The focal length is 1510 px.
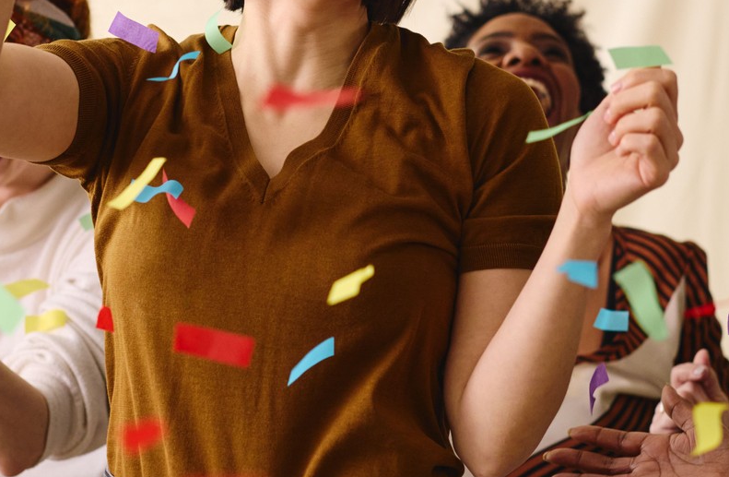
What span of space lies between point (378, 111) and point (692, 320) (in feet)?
3.44

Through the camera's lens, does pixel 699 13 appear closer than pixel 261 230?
No

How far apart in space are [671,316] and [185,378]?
3.57 feet

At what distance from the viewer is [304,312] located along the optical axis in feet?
3.36

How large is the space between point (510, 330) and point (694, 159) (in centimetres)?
184

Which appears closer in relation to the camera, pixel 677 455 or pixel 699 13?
pixel 677 455

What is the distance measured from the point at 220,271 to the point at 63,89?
17 cm

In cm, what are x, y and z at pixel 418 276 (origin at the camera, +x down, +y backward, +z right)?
(3, -105, 4)

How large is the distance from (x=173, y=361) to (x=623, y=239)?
1.14m

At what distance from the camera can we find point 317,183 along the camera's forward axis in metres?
1.06

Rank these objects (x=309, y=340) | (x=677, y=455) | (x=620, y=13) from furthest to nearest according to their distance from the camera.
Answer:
(x=620, y=13) → (x=677, y=455) → (x=309, y=340)

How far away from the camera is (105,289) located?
1.11m

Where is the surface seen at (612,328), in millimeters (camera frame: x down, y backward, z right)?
(104, -1791, 285)

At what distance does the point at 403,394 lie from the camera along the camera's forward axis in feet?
3.47

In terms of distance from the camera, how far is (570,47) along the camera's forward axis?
245cm

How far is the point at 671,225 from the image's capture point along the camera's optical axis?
280 cm

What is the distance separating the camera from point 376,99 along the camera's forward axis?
1.11m

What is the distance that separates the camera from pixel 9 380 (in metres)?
1.29

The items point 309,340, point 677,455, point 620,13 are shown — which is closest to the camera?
point 309,340

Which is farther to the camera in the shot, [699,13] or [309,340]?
[699,13]

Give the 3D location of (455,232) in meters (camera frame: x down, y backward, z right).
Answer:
(0.00, -1.09, 0.06)

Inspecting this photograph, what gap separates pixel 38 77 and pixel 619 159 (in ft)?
1.30

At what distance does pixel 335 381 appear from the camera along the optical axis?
104cm
